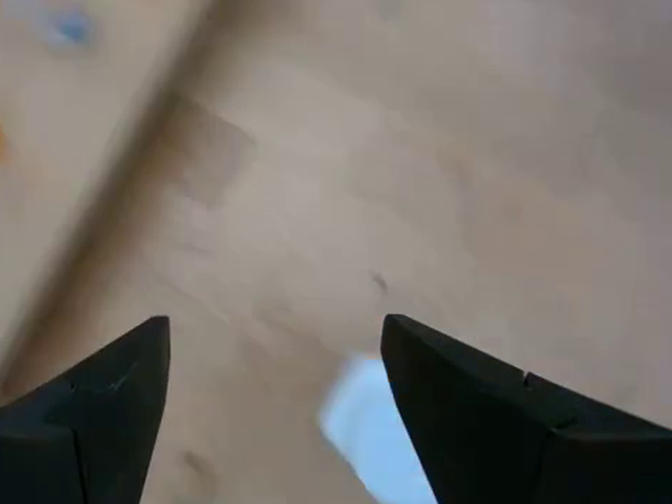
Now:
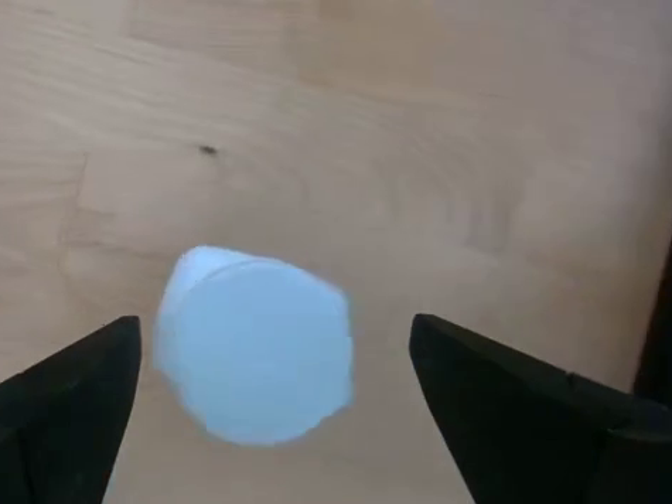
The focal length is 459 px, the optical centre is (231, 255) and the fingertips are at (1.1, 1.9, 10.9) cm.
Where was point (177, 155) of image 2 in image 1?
[356, 277]
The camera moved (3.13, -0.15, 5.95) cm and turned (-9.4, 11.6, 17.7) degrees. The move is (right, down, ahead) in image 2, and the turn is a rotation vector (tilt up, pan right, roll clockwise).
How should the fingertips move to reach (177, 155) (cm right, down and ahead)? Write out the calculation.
Match in image 1: (356, 277)
Lens distortion: small
Corrected for the turn = (356, 277) rotated by (9.4, -11.6, -17.7) degrees = (251, 179)
Shift in x = 251 − 177 = 74 px
Pixels from centre = 251 − 231 = 20 px
Depth = (focal length × move right − pixels from centre × move ahead) / shift = (459 × 3.13 − 20 × 5.95) / 74 = (1436.67 − 119) / 74 = 1317.67 / 74 = 17.8 cm
Right of the camera = (x − centre x) × depth / focal length = (177 − 231) × 17.8 / 459 = -2.1 cm
Down from the camera = (y − centre y) × depth / focal length = (155 − 255) × 17.8 / 459 = -3.9 cm
Offset = (right, down, depth) − fingertips = (-2.1, -3.9, 17.8) − (1.1, 1.9, 10.9) = (-3.2, -5.8, 6.9) cm
Between the fingers? no
